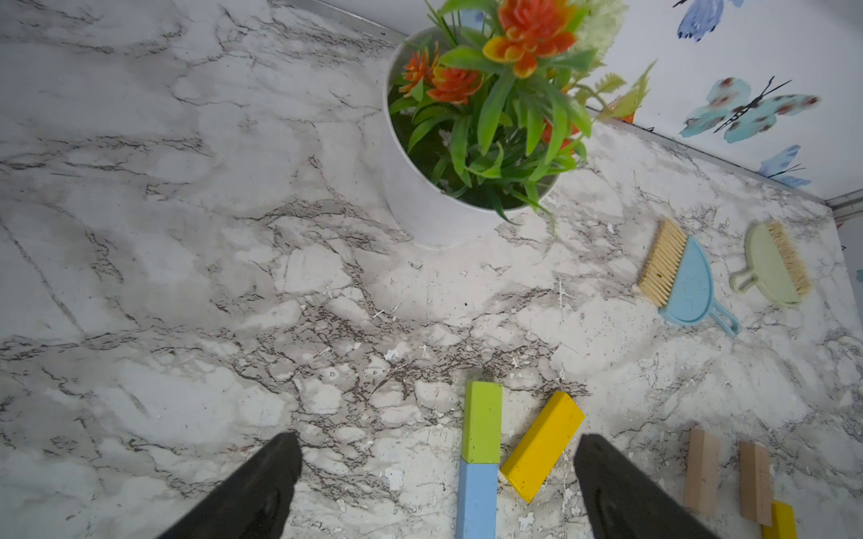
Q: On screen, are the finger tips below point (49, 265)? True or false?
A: true
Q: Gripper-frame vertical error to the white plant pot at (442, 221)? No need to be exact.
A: 24 mm up
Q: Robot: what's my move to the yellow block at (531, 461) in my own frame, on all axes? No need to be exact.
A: 84 mm right; 167 mm down; 104 mm forward
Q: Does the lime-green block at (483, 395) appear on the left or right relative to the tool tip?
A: right
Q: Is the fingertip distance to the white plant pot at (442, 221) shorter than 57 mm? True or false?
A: false
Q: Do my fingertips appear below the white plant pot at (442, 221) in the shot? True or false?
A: true
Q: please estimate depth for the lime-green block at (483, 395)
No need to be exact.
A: around 263 mm
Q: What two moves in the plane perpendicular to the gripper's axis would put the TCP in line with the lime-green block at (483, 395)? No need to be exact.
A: 42 mm right; 119 mm down
